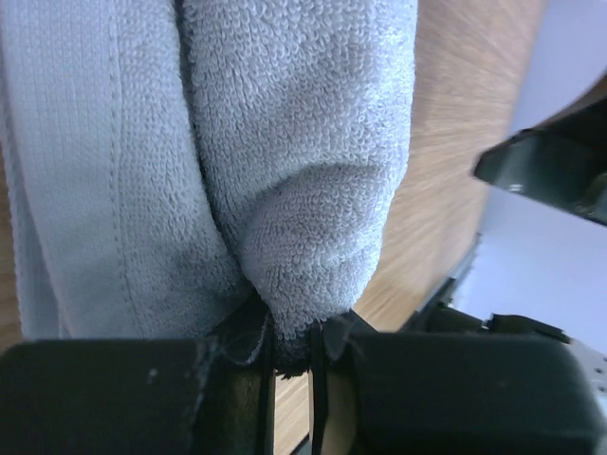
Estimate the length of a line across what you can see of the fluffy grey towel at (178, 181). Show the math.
Real span ≈ 8.5 cm
Endpoints: (9, 181), (399, 181)
Span in the image = 399 − 9 = 390 px
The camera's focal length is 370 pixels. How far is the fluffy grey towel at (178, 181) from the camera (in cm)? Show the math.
Depth = focal length × real span ÷ span in the image = 370 × 8.5 ÷ 390 = 8.1 cm
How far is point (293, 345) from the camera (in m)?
0.091
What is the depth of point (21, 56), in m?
0.062
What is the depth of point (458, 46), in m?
0.286
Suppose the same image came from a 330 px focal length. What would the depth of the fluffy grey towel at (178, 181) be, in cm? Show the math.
Depth = focal length × real span ÷ span in the image = 330 × 8.5 ÷ 390 = 7.2 cm
